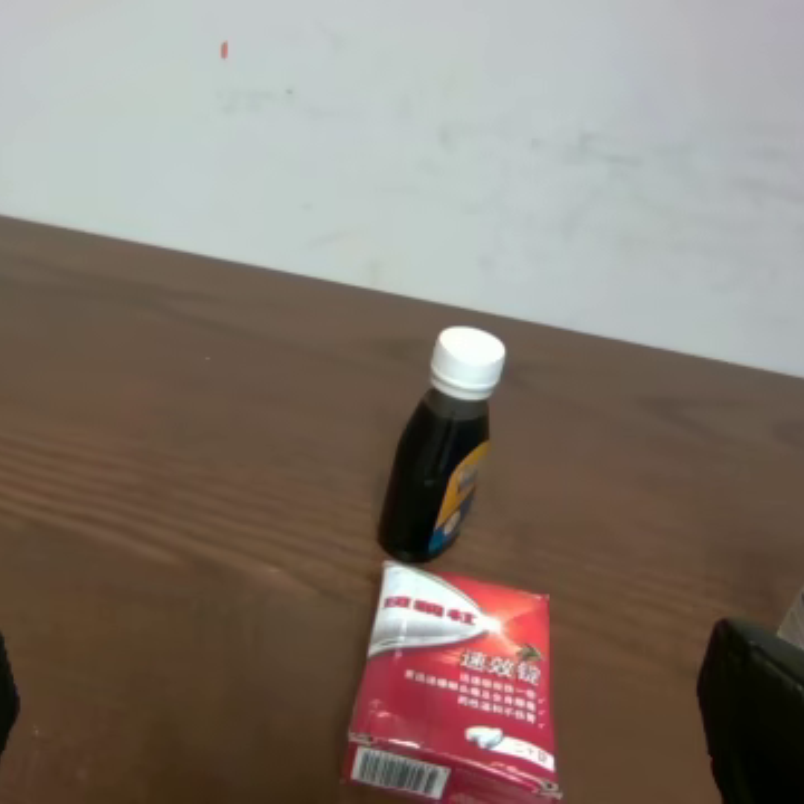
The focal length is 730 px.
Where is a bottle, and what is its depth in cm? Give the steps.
Location: (441, 450)
Endpoints: (403, 434), (483, 457)
Apparent size = √((483 − 403)² + (457 − 434)²) = 83 px
Physical size ≈ 3.7 cm
Depth = focal length × physical size / apparent size = 730 × 3.7 / 83 = 32.5 cm
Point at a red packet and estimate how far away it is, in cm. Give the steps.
Location: (452, 724)
Endpoints: (364, 672), (550, 711)
Apparent size = √((550 − 364)² + (711 − 672)²) = 190 px
Physical size ≈ 6.5 cm
Depth = focal length × physical size / apparent size = 730 × 6.5 / 190 = 25.0 cm
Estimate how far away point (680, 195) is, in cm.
52.7
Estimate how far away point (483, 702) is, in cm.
24.7
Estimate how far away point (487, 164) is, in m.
0.539
